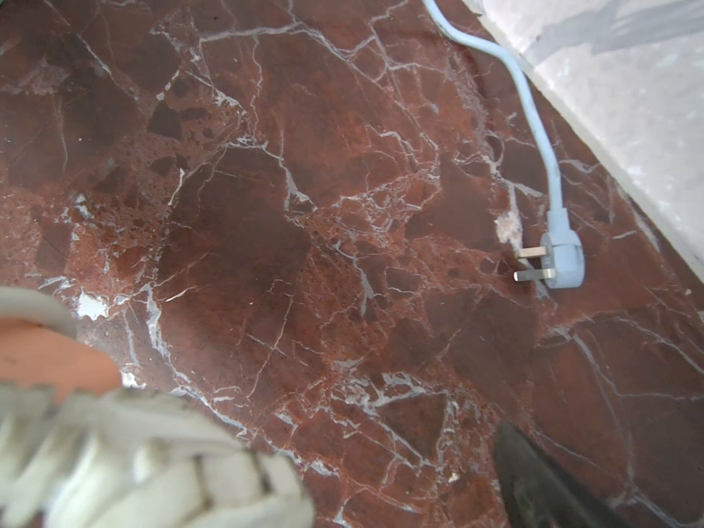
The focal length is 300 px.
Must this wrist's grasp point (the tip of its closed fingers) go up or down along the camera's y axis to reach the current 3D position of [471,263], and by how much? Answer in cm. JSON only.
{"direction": "up", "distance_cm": 5.1}

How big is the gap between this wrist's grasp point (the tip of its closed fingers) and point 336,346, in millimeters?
104

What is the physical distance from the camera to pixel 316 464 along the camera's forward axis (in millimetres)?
183

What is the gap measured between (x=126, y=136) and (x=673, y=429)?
17.11 inches

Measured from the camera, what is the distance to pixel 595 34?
240mm

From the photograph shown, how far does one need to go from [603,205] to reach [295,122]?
0.253 meters

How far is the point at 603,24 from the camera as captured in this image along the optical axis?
0.768ft

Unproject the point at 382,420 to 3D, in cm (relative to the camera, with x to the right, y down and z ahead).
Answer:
(1.9, 9.5, 19.3)

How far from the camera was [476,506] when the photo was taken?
189 millimetres

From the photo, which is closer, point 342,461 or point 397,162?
point 342,461

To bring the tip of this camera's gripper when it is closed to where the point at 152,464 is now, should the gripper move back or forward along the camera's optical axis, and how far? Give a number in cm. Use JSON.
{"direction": "back", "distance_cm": 2.2}

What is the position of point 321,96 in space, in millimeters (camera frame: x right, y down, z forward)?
(-24, -124, 235)

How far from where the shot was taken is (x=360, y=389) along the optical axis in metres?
0.195

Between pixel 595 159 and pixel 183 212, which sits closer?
pixel 183 212

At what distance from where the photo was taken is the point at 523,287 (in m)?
0.221

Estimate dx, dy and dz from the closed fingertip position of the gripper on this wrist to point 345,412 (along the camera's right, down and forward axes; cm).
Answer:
(-0.3, 3.8, 9.6)

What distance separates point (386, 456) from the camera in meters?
0.189

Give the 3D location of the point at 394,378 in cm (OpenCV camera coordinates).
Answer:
(2.8, 7.1, 19.9)

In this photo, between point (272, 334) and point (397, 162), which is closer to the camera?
point (272, 334)

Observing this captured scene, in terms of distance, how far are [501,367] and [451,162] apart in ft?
0.480

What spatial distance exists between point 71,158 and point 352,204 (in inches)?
7.91

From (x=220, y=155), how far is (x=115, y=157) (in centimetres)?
7.3

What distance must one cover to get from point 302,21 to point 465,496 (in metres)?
0.350

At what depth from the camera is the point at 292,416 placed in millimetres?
187

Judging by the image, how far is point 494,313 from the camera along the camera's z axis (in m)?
0.215
